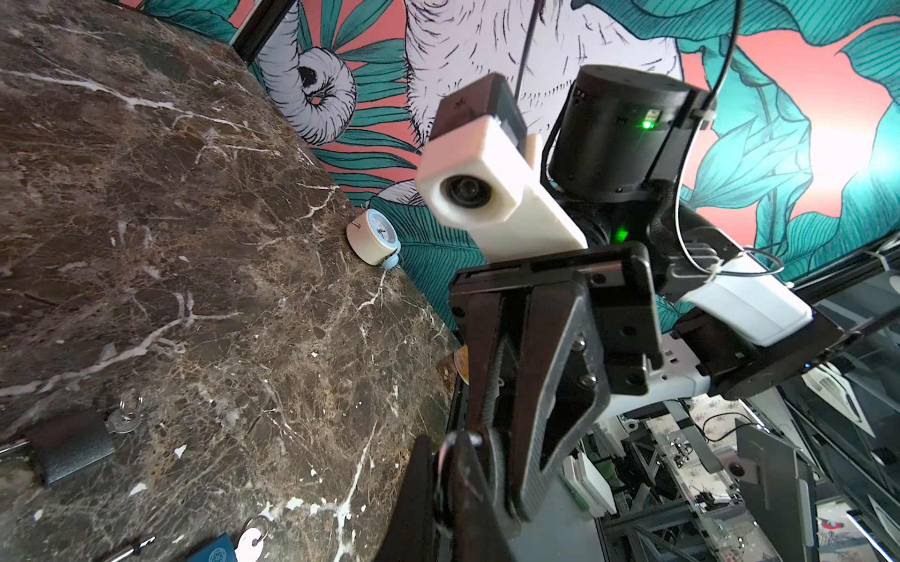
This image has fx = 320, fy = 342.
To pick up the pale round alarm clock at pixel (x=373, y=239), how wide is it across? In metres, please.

0.103 metres

